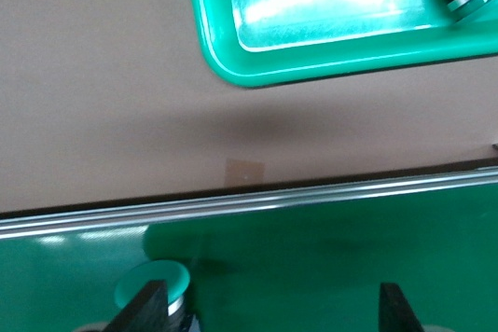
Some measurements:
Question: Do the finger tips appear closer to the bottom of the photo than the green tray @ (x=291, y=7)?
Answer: yes

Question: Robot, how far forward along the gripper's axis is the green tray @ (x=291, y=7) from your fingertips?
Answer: about 0.096 metres

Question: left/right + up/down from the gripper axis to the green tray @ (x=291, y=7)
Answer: 0.005 metres right and 0.152 metres up

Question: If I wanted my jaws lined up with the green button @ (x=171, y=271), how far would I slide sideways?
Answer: 0.064 metres left

